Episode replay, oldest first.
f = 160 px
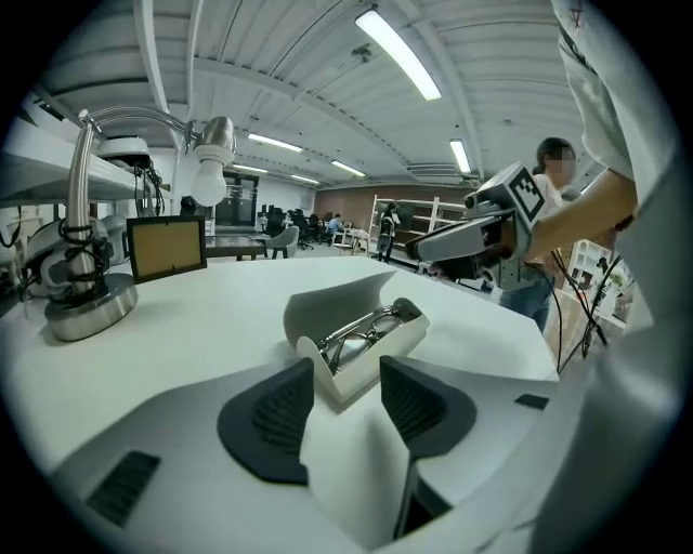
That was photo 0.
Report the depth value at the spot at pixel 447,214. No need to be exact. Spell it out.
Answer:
thirteen feet
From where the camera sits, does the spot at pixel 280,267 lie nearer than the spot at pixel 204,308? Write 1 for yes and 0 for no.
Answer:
0
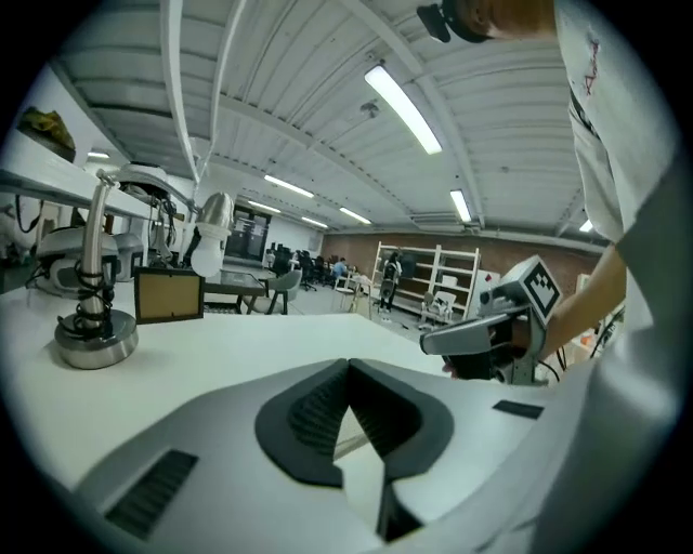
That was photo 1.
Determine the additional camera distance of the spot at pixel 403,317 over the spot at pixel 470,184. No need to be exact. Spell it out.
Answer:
six feet
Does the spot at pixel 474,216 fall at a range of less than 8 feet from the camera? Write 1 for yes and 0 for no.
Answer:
0
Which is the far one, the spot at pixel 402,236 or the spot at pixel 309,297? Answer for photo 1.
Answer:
the spot at pixel 402,236
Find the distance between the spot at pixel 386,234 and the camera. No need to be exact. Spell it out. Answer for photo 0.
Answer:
thirteen feet
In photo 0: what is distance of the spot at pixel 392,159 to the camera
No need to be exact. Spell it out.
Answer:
eleven feet
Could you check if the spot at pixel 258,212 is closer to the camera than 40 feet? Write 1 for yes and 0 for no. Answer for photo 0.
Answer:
1
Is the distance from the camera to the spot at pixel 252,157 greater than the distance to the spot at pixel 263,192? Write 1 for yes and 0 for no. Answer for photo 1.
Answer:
0
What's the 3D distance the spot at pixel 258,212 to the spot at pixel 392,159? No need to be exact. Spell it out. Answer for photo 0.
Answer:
fifteen feet
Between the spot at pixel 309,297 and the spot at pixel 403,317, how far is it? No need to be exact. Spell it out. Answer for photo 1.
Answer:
eight feet
